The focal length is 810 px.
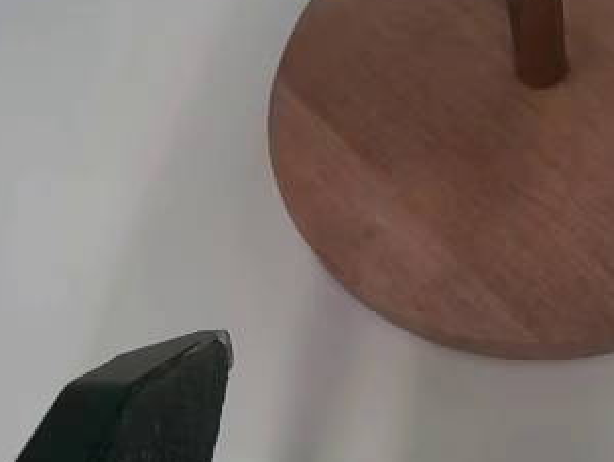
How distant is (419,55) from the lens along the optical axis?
0.207 metres

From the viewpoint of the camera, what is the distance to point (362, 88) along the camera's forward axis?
0.208m

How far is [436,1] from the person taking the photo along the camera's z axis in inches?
8.41

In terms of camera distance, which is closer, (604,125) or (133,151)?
(604,125)

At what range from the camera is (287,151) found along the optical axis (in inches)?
8.18

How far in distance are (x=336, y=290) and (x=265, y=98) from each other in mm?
65

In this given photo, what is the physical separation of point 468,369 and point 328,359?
0.109 ft

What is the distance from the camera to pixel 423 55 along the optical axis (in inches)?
8.11

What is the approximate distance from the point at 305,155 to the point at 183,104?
53 mm

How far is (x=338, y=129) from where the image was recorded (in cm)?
20.5

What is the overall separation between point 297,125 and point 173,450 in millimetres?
134

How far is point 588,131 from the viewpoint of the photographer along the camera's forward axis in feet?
0.587

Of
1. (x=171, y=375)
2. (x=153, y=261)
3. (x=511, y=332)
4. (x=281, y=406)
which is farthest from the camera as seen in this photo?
(x=153, y=261)

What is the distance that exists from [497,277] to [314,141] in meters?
0.062

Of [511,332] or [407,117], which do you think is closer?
[511,332]

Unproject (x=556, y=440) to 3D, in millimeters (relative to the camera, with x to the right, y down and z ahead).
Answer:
(52, 44, 161)

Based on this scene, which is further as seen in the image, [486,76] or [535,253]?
[486,76]

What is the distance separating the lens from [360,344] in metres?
0.186

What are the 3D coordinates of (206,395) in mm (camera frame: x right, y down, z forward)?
(-12, 20, 98)

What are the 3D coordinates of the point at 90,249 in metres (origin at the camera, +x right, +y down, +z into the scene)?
(-0.057, 0.005, 0.227)

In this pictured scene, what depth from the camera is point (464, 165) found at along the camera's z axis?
187 millimetres

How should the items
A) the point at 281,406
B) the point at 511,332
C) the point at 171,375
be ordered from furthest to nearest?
1. the point at 281,406
2. the point at 511,332
3. the point at 171,375

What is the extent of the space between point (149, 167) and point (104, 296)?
0.039 meters
